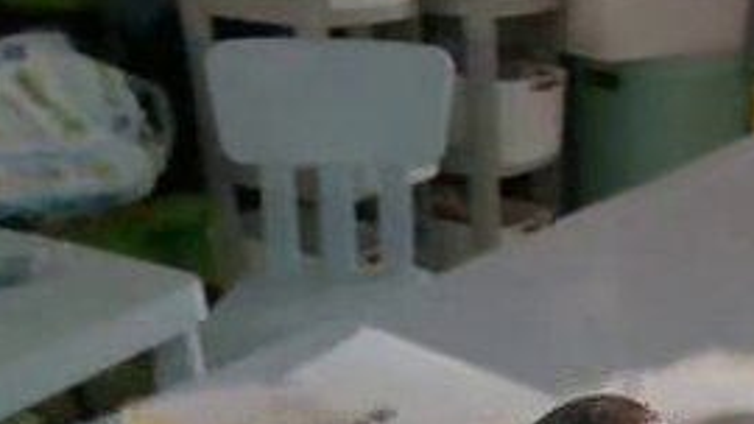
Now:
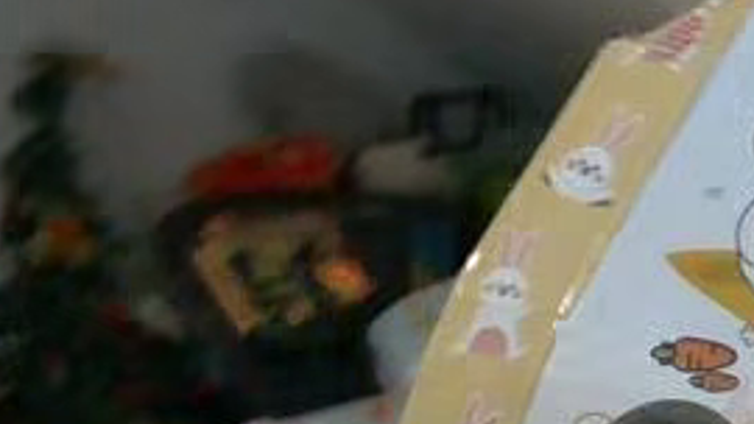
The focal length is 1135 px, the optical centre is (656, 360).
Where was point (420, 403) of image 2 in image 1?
moved
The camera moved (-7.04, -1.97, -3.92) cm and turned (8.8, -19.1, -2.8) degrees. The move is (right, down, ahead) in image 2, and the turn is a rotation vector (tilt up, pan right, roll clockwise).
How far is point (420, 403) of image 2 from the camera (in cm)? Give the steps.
Match in image 1: it moved, so can't triangulate
Estimated depth ~ 16.7 cm
